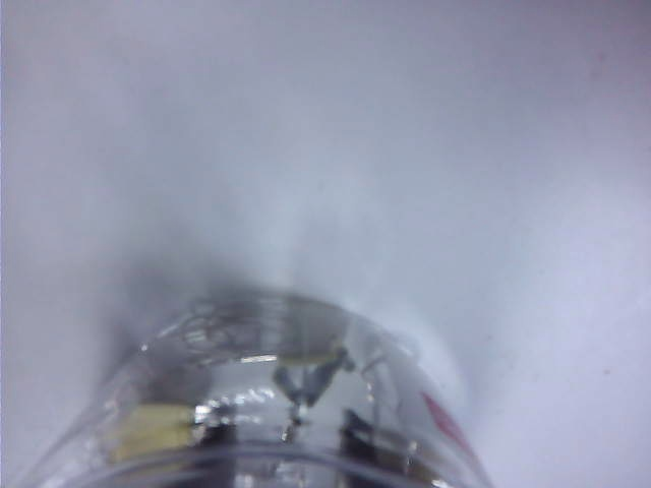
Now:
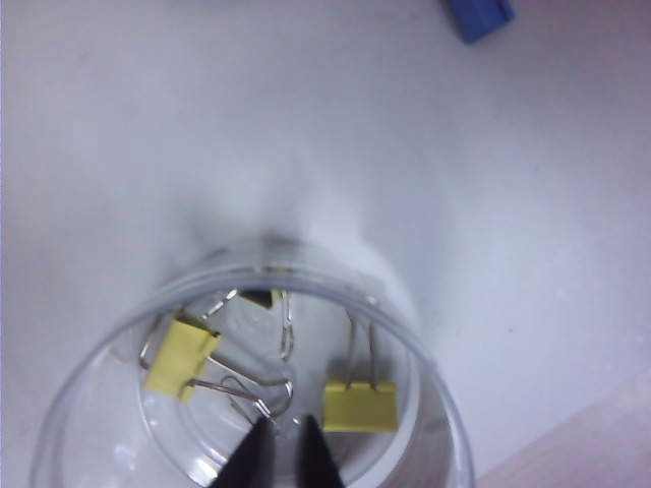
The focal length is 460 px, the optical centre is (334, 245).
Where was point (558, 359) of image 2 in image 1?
out of view
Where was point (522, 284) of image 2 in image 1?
[628, 312]
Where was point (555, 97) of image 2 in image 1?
out of view
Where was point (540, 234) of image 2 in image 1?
out of view
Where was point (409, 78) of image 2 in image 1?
[471, 20]
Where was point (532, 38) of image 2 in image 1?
out of view
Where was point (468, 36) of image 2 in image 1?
out of view
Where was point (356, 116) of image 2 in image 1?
[392, 83]
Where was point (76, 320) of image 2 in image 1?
[16, 387]
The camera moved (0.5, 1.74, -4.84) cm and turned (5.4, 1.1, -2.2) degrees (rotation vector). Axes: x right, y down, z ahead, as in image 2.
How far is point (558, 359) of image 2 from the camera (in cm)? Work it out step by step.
Match in image 1: out of view, so can't triangulate
Estimated depth ≈ 17.3 cm
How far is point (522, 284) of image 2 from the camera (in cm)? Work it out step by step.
Match in image 1: (628, 312)
Lens distortion: small
With the camera's turn undone = (628, 312) rotated by (-5.4, -1.1, 2.2) degrees = (618, 367)
Disparity in x = 618 - 522 = 96 px
Pixels from centre = 618 - 334 = 284 px
Depth = (focal length * move right - pixels from centre * move ahead) / disparity = (460 * 0.5 - 284 * (-4.84)) / 96 = (230 - (-1374.56)) / 96 = 1604.56 / 96 = 16.7 cm
